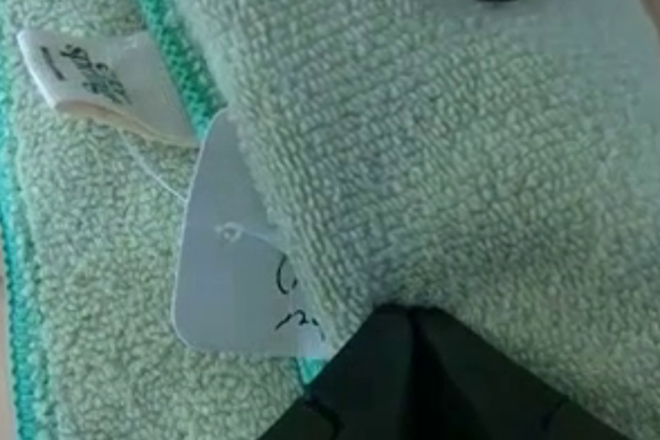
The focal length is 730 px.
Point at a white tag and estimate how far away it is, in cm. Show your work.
Pixel: (102, 79)
Edges: (18, 45), (175, 94)
Apparent span = sqrt((175 - 18)^2 + (94 - 45)^2) = 164 px
Real span ≈ 2.5 cm
Depth = focal length * real span / apparent span = 730 * 2.5 / 164 = 11.1 cm
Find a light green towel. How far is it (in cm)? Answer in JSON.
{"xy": [470, 151], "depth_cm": 10.5}
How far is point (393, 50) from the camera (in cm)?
10.7
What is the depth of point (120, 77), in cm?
12.0
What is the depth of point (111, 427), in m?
0.11
